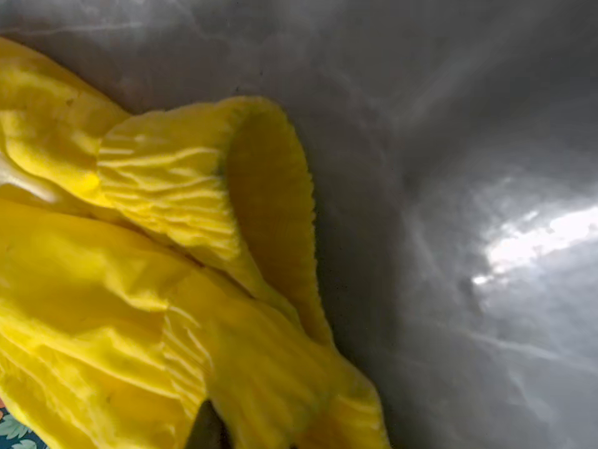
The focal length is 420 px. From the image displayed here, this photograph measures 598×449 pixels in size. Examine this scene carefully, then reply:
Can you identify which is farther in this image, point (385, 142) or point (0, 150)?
point (0, 150)

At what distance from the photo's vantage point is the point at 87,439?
16.3cm

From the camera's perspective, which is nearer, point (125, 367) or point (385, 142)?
point (385, 142)

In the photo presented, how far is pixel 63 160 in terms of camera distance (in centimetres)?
13.3

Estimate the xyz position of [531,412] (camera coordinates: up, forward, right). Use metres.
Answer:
(-0.045, 0.125, 0.059)

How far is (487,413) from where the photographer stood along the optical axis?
0.440 feet

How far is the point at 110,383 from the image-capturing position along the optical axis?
0.466 feet

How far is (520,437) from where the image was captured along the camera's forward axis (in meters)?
0.132

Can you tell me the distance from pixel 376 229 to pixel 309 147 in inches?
1.06

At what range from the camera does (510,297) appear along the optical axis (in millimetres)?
108

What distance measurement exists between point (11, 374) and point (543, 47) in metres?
0.226

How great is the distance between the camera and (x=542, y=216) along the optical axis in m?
0.094

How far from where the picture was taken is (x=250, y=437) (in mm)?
76

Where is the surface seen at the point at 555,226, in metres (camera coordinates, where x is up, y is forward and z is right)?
(0.000, 0.094, 0.050)

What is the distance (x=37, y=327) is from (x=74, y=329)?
0.061 ft

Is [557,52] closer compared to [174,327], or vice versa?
[557,52]

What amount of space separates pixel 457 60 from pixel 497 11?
0.033 feet
